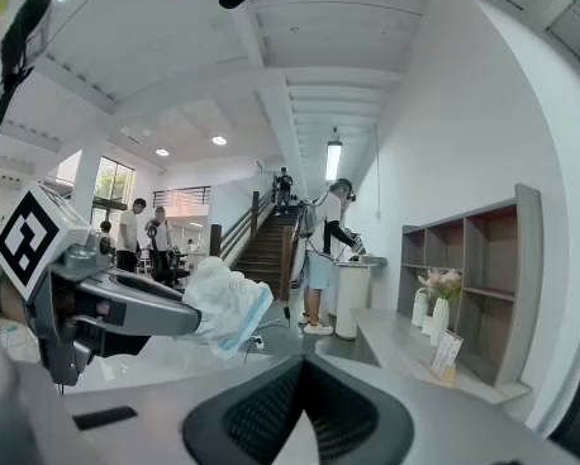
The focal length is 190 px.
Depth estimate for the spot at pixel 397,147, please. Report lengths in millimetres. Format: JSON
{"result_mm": 1586}
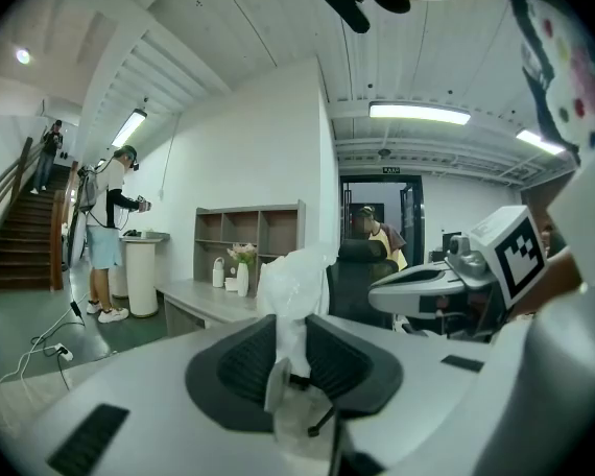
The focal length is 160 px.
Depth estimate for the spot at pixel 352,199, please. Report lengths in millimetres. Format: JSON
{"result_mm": 3953}
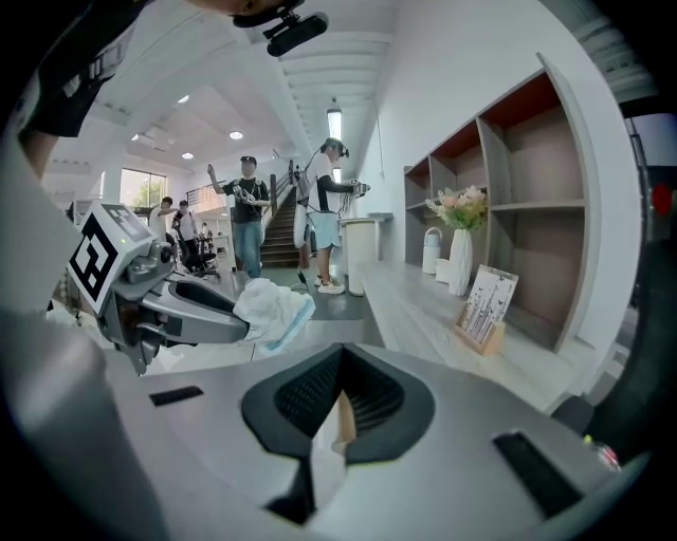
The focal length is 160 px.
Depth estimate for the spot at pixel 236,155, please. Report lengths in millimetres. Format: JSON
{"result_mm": 4064}
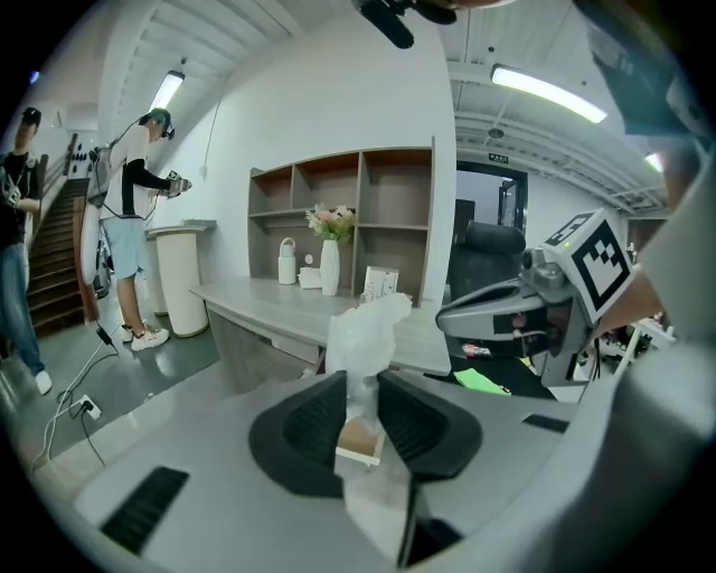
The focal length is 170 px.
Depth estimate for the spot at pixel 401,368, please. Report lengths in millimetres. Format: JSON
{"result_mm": 289}
